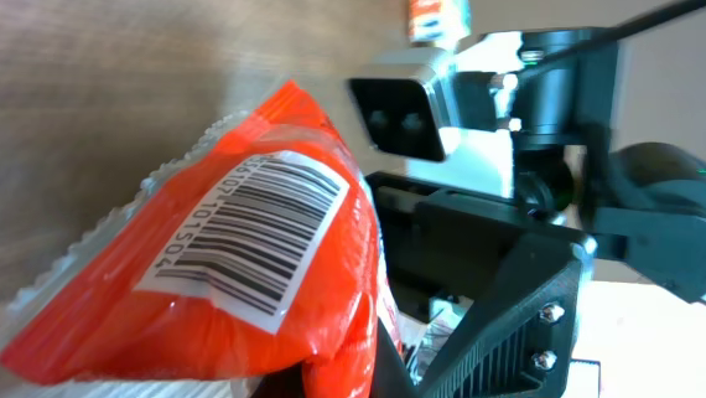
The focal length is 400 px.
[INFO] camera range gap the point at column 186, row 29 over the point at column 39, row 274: 60 mm
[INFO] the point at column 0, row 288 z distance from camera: 129 mm
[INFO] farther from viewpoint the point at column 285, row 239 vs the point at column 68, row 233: The point at column 68, row 233
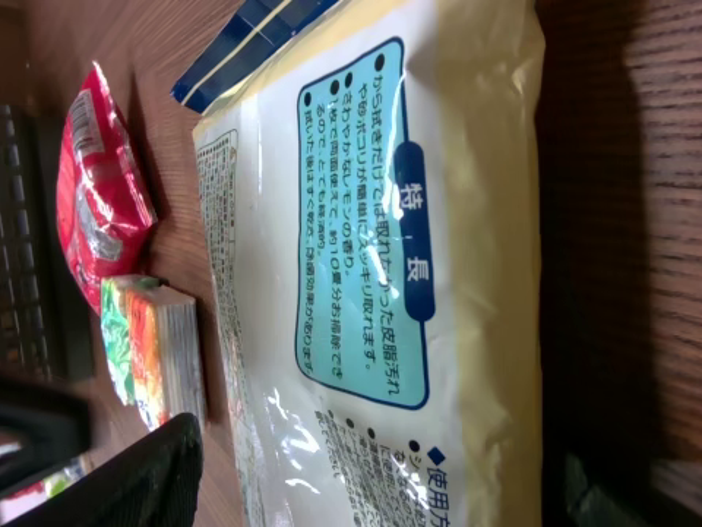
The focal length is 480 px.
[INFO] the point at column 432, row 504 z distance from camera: 72 mm
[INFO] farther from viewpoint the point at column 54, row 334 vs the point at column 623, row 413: The point at column 54, row 334
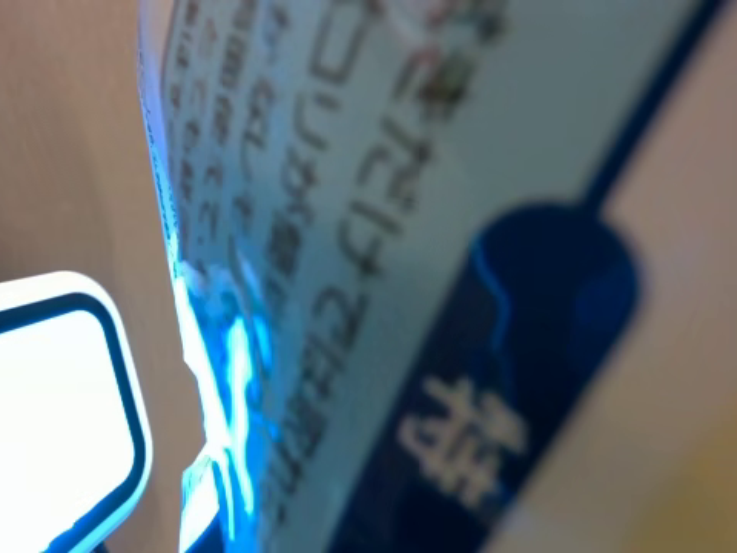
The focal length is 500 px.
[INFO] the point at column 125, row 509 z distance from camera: 166 mm
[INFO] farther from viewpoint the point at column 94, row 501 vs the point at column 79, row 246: The point at column 79, row 246
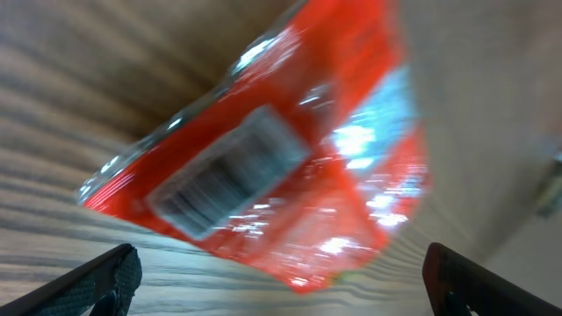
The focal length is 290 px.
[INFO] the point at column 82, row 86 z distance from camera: 78 mm
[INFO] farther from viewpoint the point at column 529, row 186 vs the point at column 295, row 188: The point at column 529, row 186
